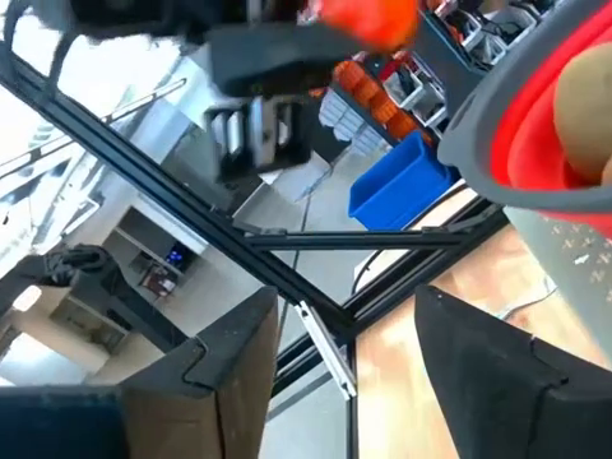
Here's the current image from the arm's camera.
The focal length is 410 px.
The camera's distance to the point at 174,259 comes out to 549.6 centimetres.
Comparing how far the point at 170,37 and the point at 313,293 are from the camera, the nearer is the point at 170,37.
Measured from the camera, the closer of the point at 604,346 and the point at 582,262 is the point at 604,346.
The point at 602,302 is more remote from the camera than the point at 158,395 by 15.3 centimetres.
